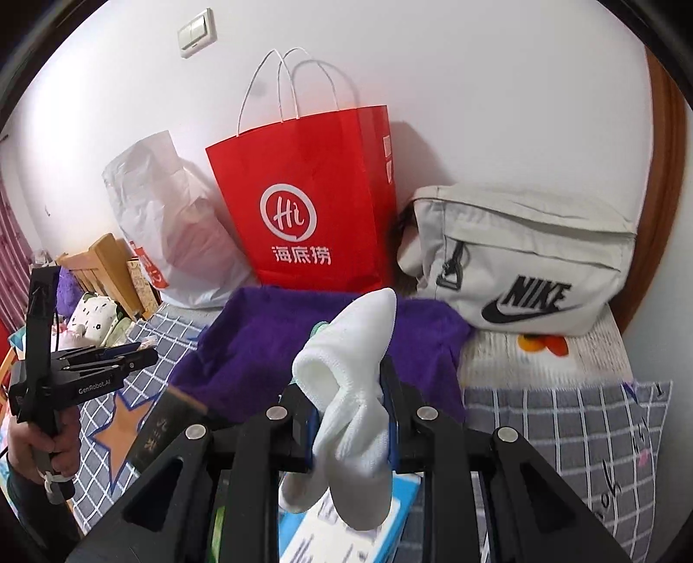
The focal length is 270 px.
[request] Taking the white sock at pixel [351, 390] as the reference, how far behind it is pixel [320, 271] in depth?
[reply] 29.2 cm
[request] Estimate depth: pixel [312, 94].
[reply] 31.2 cm
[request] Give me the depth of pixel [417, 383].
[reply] 28.3 cm
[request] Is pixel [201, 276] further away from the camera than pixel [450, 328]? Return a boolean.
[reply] true
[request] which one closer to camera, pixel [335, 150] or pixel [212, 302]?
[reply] pixel [335, 150]
